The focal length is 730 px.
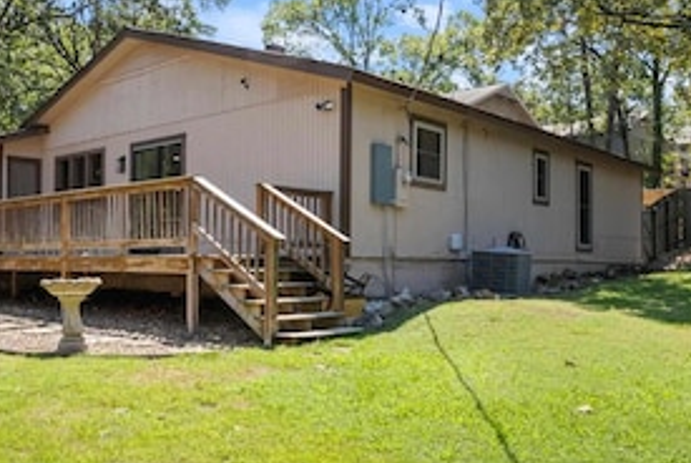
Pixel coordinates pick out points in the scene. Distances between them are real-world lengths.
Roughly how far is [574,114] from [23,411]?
1391 inches

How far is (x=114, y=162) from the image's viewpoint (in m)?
13.5

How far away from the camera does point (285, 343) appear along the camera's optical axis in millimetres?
7406

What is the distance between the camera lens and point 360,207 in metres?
10.2

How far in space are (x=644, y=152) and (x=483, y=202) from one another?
1180 inches

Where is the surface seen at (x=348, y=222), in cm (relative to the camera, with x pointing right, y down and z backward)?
(-2, -11, -994)

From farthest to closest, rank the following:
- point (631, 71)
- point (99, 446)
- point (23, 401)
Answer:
point (631, 71)
point (23, 401)
point (99, 446)

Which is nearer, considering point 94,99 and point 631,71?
point 94,99

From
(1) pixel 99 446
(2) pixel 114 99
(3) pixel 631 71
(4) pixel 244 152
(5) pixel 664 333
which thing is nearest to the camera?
(1) pixel 99 446

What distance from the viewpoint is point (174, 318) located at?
9.42m

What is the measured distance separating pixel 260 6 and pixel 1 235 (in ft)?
90.1

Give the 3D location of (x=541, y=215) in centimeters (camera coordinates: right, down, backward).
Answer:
(374, -31, -1490)

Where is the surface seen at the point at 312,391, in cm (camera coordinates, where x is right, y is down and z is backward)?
(-27, 118, -539)

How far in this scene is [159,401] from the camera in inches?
195

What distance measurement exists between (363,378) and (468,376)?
83cm

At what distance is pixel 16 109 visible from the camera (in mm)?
23736

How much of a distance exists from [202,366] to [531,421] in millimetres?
2720

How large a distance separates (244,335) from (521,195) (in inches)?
307

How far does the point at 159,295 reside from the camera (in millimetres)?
11315

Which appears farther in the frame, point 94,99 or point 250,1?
point 250,1

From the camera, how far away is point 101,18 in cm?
2462

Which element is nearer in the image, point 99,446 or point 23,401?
point 99,446

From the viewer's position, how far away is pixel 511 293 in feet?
39.1
